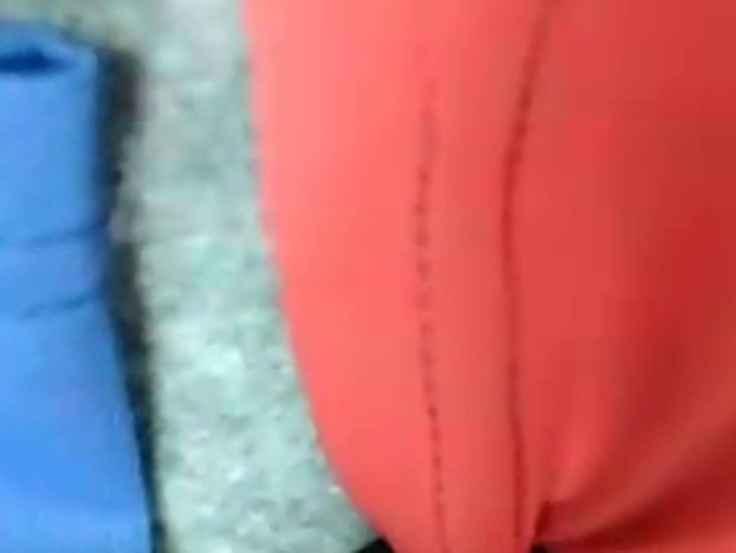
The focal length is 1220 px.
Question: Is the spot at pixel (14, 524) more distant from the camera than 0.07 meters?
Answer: Yes

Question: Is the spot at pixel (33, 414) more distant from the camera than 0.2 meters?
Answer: No

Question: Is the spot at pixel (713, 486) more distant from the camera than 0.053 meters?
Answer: Yes

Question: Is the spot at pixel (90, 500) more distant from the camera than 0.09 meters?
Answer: Yes

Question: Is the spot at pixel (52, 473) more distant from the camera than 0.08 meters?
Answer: Yes

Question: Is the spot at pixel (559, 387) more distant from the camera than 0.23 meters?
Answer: No

